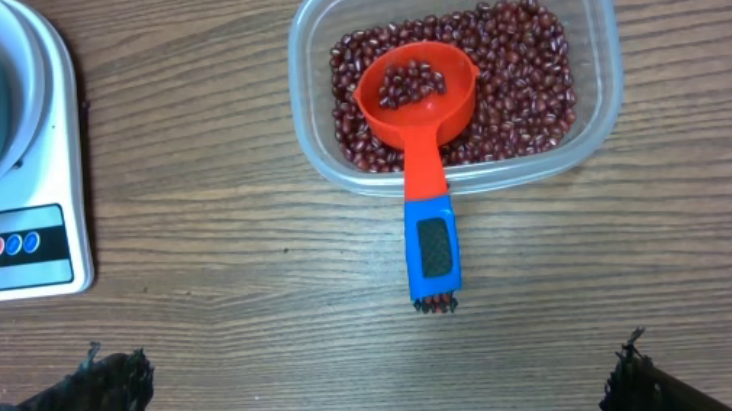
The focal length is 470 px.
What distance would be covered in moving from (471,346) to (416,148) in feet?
0.445

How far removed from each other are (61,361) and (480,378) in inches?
11.62

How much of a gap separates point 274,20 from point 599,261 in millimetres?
263

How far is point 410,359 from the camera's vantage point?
0.295 meters

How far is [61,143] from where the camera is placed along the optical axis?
1.075 feet

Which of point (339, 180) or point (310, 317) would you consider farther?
point (310, 317)

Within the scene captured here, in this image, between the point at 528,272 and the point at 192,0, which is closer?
the point at 528,272

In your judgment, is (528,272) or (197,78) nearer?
(528,272)

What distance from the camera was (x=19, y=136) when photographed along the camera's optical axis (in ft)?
1.037

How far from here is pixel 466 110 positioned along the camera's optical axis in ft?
0.819

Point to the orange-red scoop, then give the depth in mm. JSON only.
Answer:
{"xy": [416, 94], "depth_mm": 275}

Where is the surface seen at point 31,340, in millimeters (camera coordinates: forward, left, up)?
(350, 244, -99)

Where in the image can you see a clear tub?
(593, 94)

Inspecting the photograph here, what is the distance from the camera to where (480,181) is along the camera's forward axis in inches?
8.83

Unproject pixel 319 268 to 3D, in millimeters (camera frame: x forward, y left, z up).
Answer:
(309, 30, -41)

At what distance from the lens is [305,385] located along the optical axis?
1.008 ft

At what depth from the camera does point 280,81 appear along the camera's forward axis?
32.3 cm

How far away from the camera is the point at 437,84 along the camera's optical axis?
0.899 ft

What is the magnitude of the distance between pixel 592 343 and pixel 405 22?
0.723 ft
